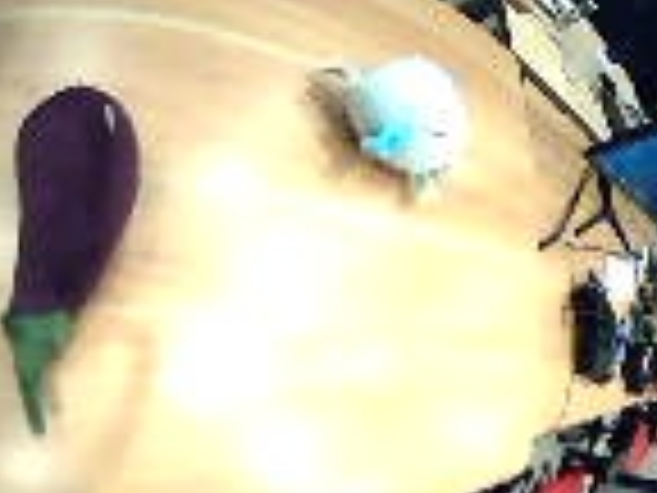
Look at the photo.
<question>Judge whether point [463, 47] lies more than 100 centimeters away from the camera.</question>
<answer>no</answer>
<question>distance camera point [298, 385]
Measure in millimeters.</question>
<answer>282 millimeters</answer>
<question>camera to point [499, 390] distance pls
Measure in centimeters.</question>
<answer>39.2 centimeters</answer>
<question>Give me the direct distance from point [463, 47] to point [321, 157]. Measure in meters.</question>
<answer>0.354 meters</answer>
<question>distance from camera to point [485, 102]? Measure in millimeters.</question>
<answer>490 millimeters</answer>
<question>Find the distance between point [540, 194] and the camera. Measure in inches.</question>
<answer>23.6 inches</answer>
